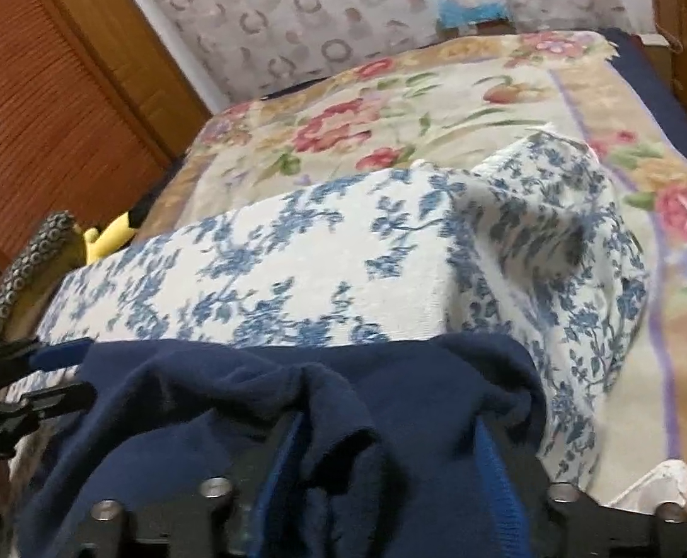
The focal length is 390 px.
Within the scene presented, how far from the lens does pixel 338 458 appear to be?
96mm

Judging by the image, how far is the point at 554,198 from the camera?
459 mm

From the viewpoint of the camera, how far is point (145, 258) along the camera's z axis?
29.9cm

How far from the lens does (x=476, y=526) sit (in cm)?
8.1

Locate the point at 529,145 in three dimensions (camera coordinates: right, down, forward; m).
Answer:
(0.305, -0.233, 0.574)

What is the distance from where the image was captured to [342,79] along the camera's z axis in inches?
46.24

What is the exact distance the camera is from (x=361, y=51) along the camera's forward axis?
5.667 feet

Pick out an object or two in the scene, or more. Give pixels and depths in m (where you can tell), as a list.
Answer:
- yellow toy (112, 233): 0.805 m
- louvred wooden door (1, 118)
- garment (335, 438): 0.095 m

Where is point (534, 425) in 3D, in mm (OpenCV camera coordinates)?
(62, 47, 109)

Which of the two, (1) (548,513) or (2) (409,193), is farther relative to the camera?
(2) (409,193)

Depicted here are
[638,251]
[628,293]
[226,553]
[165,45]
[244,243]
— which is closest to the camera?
[226,553]

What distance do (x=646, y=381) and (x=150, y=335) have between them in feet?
1.401

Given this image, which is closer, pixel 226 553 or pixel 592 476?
pixel 226 553

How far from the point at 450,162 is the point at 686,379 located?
0.513m

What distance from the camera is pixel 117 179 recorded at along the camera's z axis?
3.785ft

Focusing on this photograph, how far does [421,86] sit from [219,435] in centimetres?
101.4

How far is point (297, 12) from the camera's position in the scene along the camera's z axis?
1616 mm

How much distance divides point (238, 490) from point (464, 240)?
0.138 m
